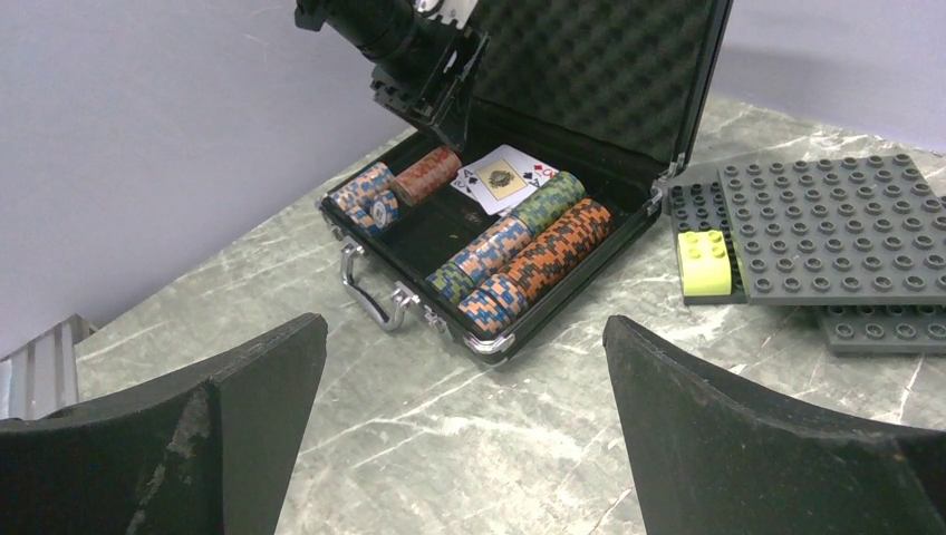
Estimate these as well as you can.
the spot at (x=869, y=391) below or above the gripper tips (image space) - below
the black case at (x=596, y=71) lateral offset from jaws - 10.8 cm to the right
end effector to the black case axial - 33.6 cm
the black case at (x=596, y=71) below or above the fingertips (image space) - above
